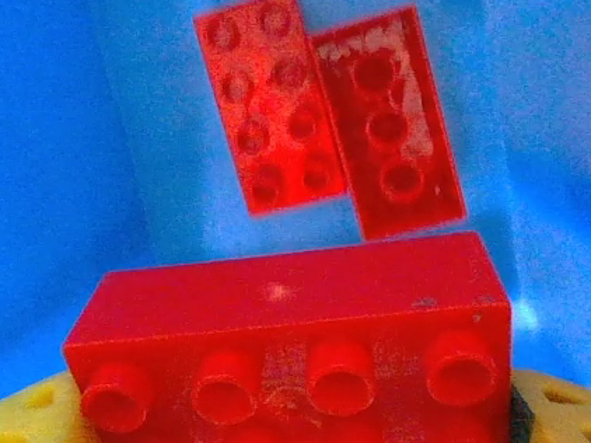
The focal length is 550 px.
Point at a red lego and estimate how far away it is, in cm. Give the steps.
Pixel: (342, 363)
Endpoints: (81, 400), (510, 351)
Apparent span = sqrt((510 - 81)^2 + (400 - 351)^2) = 432 px
Actual span: about 5.9 cm
Distance = focal length * actual span / apparent span = 550 * 5.9 / 432 = 7.5 cm
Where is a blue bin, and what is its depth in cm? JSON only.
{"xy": [41, 146], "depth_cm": 14.9}
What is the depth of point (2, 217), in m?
0.13
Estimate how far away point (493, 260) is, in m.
0.19
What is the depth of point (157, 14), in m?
0.18
